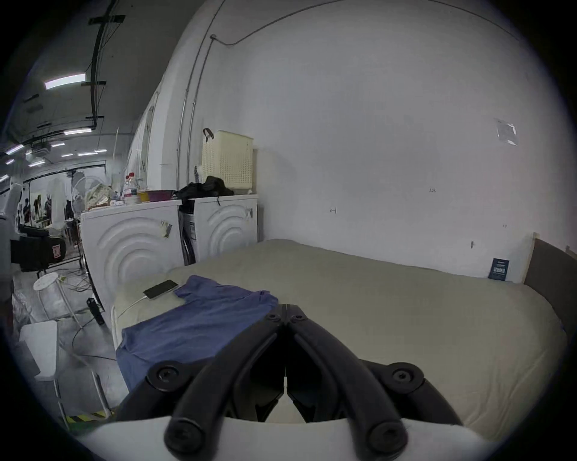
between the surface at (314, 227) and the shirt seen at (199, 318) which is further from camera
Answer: The surface at (314, 227)
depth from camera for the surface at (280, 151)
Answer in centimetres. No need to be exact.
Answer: 130 cm
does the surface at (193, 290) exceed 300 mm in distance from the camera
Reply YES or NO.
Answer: YES
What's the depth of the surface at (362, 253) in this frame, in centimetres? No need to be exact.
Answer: 108 cm
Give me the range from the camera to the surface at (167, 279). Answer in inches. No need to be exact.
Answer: 24 in
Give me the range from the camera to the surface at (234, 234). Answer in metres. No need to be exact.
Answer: 1.19 m
